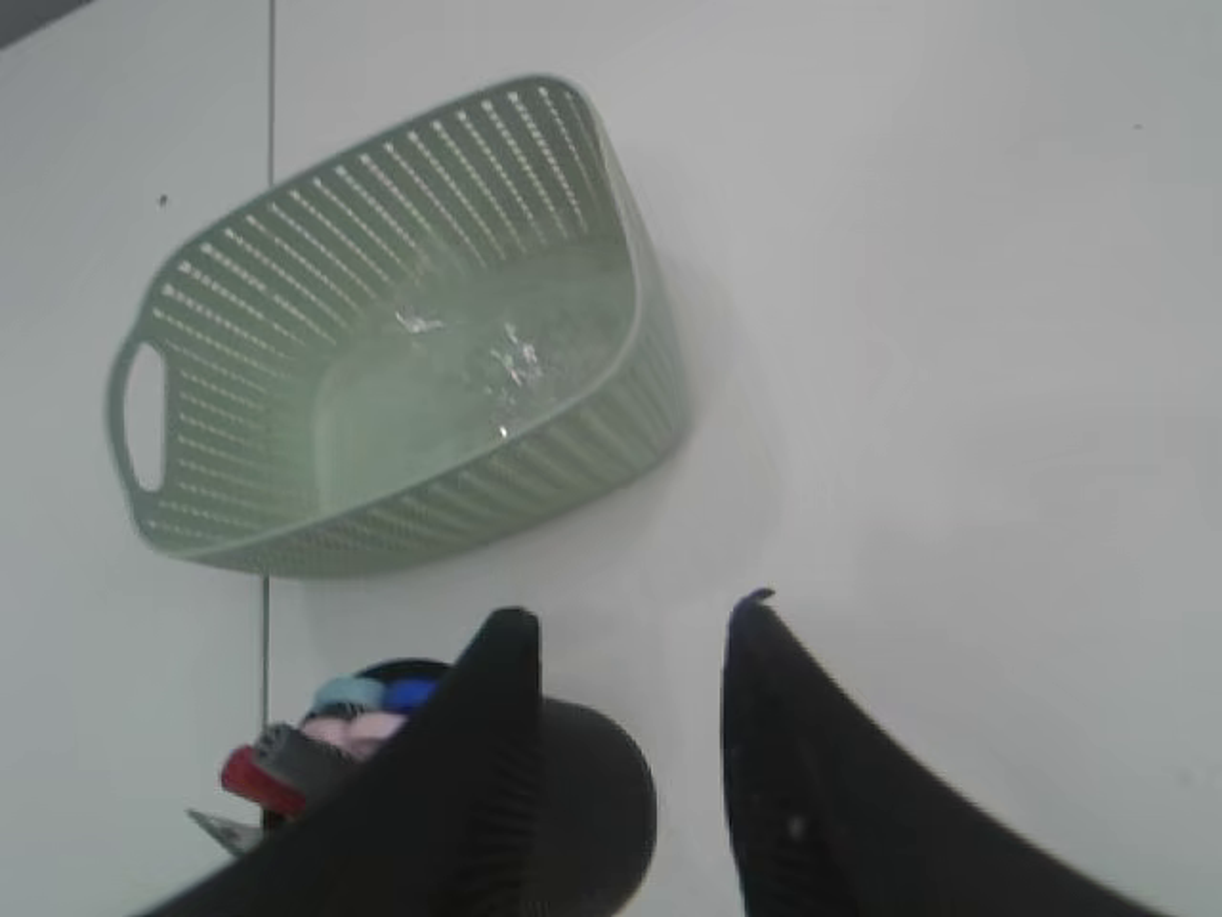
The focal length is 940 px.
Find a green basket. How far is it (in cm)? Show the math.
Position in the image: (193, 304)
Opposite edges: (308, 171), (459, 551)
Size in the image = √((459 - 308)² + (551 - 171)²) = 409 px
Actual size ≈ 16.8 cm
Distance from the camera = focal length × actual size / size in the image = 940 × 16.8 / 409 = 38.6 cm
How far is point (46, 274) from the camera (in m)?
0.59
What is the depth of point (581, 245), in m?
0.43
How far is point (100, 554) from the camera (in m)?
0.48
